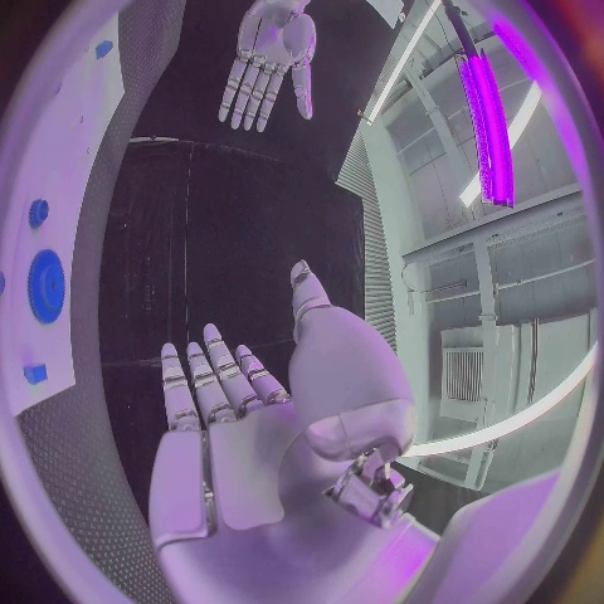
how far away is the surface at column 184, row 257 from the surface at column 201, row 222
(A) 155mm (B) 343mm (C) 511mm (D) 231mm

(A)

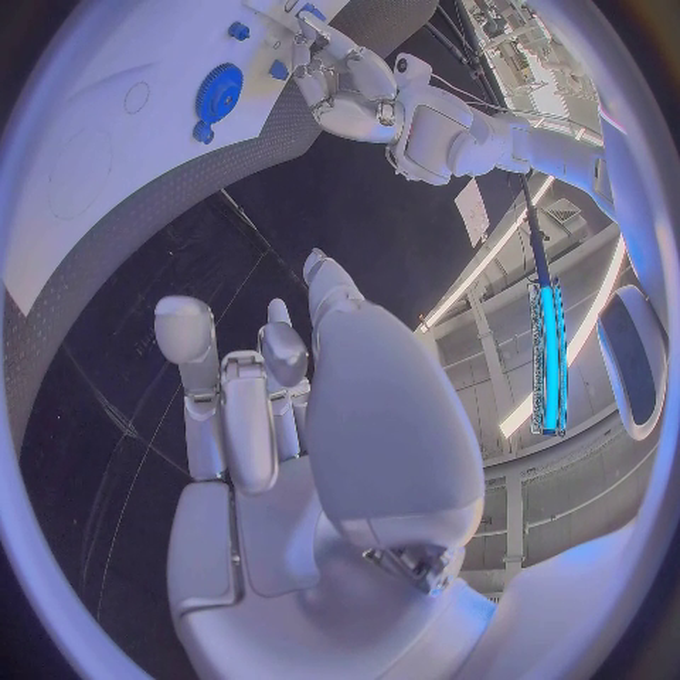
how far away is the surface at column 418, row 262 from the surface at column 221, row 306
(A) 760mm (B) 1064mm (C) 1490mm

(B)

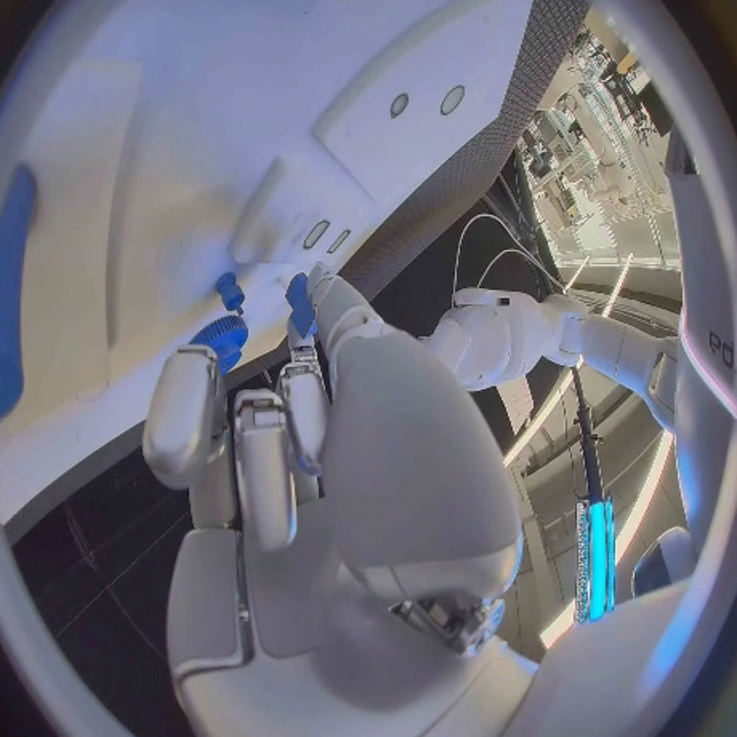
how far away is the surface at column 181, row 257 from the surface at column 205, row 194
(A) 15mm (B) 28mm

(B)

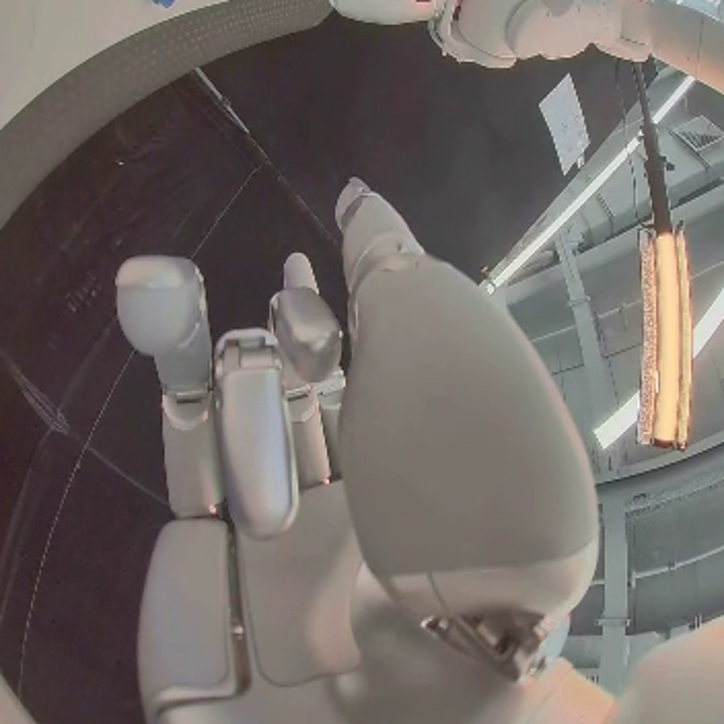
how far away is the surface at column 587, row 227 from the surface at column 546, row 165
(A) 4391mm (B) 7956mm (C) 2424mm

(C)

